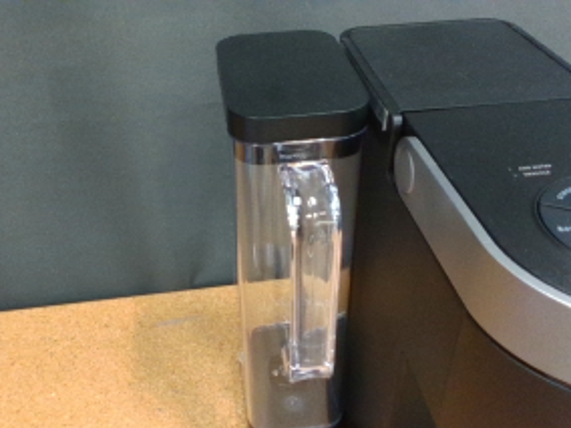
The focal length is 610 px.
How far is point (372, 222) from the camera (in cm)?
35.4
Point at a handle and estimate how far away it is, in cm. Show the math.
Position in the image: (312, 205)
Edge pixels: (290, 271), (338, 270)
Apparent size = √((338 − 290)² + (271 − 270)²) = 48 px
Physical size ≈ 2.6 cm
Distance = focal length × physical size ÷ apparent size = 610 × 2.6 ÷ 48 = 33.0 cm
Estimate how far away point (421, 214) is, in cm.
28.5
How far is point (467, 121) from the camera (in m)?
0.301
